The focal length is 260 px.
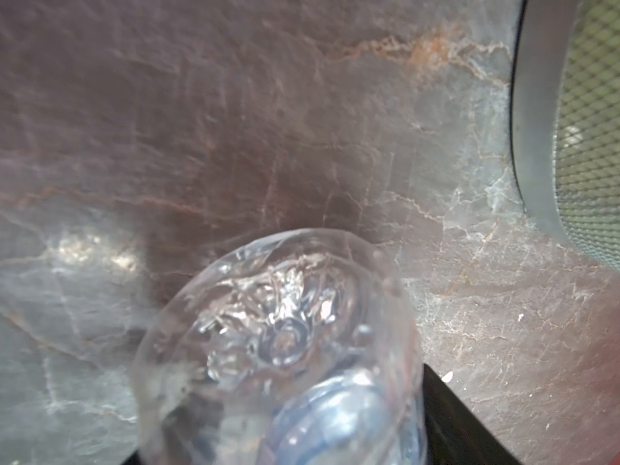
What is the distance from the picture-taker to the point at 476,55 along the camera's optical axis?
88 mm

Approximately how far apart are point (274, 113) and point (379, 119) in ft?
0.115

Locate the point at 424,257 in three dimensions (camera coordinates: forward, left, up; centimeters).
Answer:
(11.7, -5.2, -1.1)

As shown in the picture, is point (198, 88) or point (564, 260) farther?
point (564, 260)

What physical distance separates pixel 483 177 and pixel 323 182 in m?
0.073

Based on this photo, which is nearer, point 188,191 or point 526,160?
point 188,191

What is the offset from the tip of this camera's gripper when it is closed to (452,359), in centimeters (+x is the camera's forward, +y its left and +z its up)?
(6.3, -8.5, -2.2)

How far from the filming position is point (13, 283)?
7.4 centimetres

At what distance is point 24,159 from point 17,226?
0.055ft

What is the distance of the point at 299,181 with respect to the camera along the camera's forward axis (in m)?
0.086

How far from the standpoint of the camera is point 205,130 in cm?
7.3

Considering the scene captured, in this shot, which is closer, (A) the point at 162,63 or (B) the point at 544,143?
(A) the point at 162,63

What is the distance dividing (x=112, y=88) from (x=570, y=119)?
0.134m

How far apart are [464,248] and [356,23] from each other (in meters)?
0.101

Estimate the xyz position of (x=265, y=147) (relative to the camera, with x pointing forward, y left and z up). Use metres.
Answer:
(0.079, 0.013, 0.024)

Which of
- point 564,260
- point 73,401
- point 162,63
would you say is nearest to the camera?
point 162,63

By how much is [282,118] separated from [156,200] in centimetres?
4.2

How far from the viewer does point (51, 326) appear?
0.265ft

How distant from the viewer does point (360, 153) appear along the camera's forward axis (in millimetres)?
89

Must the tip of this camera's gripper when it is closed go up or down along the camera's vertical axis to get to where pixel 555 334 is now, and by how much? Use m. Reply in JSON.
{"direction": "down", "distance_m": 0.021}

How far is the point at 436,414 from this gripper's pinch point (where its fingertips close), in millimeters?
39

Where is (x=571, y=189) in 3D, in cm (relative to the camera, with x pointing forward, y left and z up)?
(9.3, -9.8, 1.5)

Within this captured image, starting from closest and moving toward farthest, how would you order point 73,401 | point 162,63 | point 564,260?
point 162,63, point 73,401, point 564,260

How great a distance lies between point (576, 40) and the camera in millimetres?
75

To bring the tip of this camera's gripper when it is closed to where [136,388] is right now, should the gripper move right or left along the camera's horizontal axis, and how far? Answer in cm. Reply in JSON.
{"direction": "left", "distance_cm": 6.3}

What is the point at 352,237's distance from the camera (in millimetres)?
101

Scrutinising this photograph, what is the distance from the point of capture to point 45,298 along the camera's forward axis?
0.078 m
